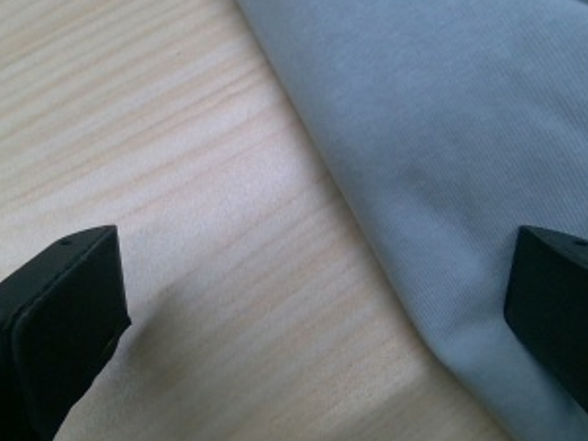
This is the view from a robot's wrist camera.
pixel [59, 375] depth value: 6.7 cm.
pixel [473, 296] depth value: 9.1 cm.
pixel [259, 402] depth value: 9.7 cm.
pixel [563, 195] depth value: 9.1 cm.
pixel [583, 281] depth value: 7.2 cm.
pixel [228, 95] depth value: 12.8 cm.
